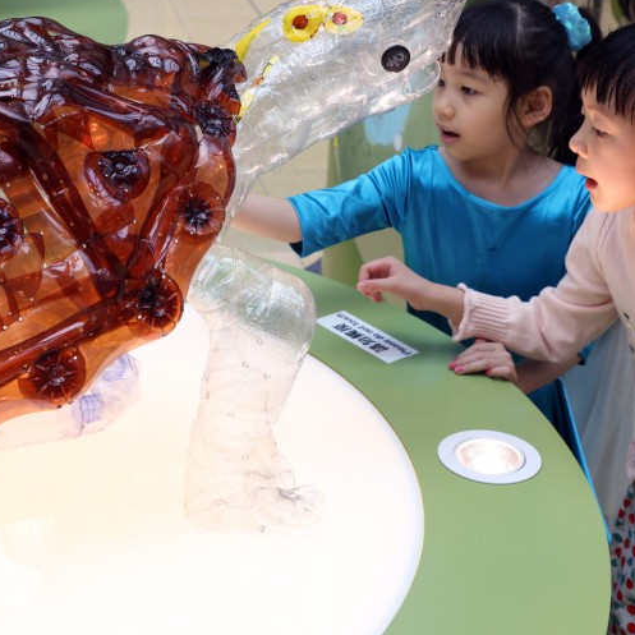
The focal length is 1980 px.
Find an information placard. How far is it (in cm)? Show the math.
Pixel: (366, 337)
Opposite edges: (318, 317), (414, 355)
Span in the image = √((414 − 318)² + (355 − 317)²) = 103 px
Physical span ≈ 11.9 cm
Depth = focal length × physical span ÷ span in the image = 1980 × 11.9 ÷ 103 = 228.8 cm
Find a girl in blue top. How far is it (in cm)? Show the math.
Pixel: (475, 174)
Opposite edges: (417, 314), (546, 7)
Span in the image = √((546 − 417)² + (314 − 7)²) = 333 px
Physical span ≈ 39.9 cm
Depth = focal length × physical span ÷ span in the image = 1980 × 39.9 ÷ 333 = 237.2 cm
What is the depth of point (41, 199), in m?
1.79
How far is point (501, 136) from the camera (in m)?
2.33
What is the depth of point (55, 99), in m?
1.81
